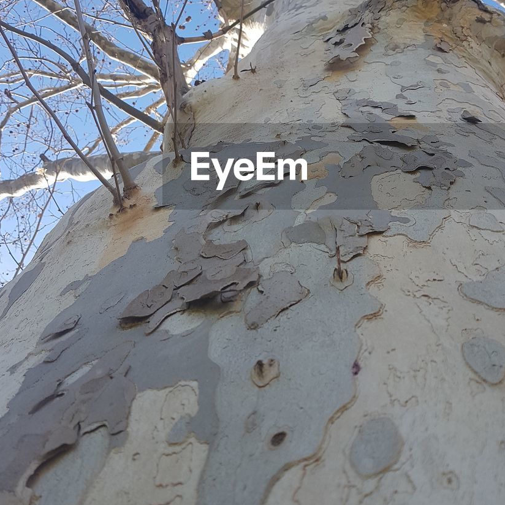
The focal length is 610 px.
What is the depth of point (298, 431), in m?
0.502
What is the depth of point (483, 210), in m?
0.680
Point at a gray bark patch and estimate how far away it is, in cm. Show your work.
Pixel: (273, 298)
Edge pixels: (245, 318), (297, 280)
Size in the image = √((297 - 245)² + (318 - 280)²) = 64 px
Actual size ≈ 6.5 cm
Distance = focal length × actual size / size in the image = 610 × 6.5 / 64 = 62.0 cm
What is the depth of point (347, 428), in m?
0.497
